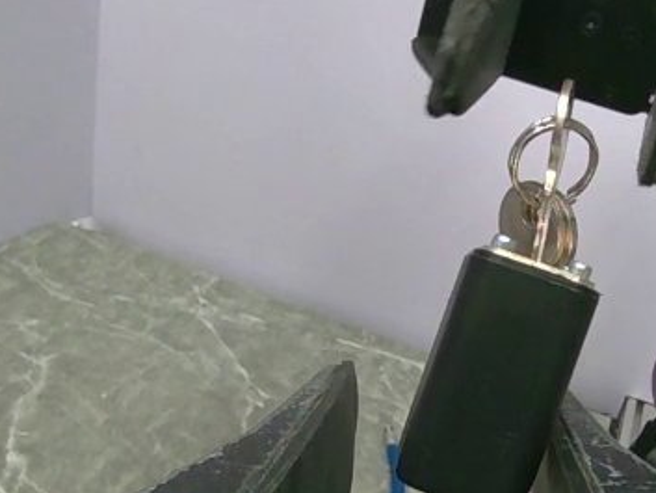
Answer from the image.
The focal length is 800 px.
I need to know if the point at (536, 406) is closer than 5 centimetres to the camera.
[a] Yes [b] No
[b]
